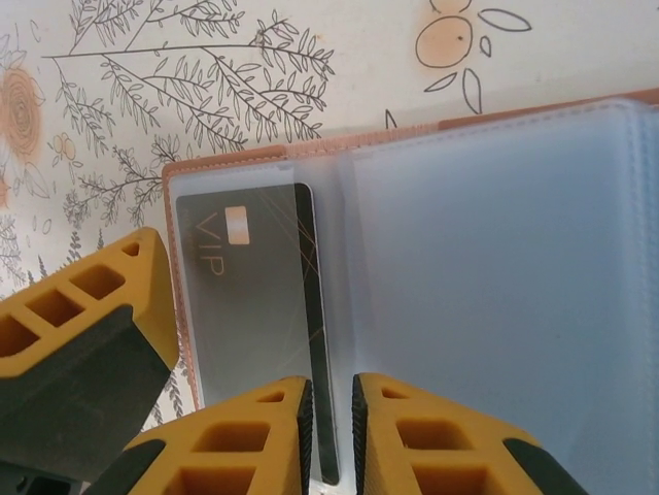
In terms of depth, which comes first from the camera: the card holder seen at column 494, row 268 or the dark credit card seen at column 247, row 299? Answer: The card holder.
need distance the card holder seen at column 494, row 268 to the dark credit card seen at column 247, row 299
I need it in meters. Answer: 0.073 meters.
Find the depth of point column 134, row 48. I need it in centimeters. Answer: 14.7 centimeters.
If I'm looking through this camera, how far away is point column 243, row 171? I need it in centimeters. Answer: 11.9 centimeters.
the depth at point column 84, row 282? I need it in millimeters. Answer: 104 millimeters.
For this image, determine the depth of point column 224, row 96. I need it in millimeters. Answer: 128 millimeters.
